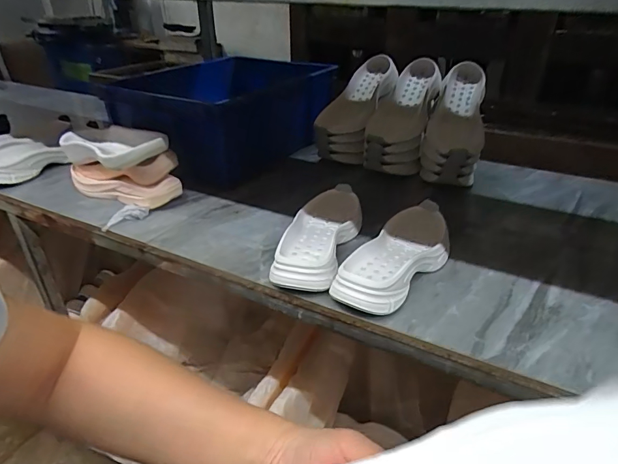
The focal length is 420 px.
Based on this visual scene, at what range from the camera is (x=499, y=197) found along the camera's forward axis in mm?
829

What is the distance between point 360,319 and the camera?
52.8 centimetres

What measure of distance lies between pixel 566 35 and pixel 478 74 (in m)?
1.03

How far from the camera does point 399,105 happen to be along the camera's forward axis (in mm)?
888

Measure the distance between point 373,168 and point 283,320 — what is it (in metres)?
0.72

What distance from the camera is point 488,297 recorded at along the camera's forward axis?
1.814 ft

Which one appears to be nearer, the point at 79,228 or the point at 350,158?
the point at 79,228

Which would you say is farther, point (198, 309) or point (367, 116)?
point (198, 309)

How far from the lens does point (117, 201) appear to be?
32.34 inches

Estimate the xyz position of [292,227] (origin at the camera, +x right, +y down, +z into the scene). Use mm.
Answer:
(-27, -7, 676)

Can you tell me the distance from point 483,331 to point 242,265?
340 mm

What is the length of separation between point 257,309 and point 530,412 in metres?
1.29

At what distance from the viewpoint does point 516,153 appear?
1457mm

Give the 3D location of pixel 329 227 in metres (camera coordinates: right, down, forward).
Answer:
(0.033, -0.007, 0.687)

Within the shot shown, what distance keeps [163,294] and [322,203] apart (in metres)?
0.73

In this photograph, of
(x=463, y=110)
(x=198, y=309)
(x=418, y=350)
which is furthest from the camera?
(x=198, y=309)

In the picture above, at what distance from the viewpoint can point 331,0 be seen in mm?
366

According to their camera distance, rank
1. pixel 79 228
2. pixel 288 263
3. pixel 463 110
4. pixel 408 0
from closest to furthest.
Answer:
pixel 408 0 → pixel 288 263 → pixel 79 228 → pixel 463 110

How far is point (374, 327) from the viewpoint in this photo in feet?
1.71

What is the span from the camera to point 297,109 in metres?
1.00

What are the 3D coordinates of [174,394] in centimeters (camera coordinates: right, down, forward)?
(-10.0, 12.1, 31.5)

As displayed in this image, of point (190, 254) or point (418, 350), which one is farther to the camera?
point (190, 254)

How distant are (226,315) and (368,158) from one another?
0.83 m
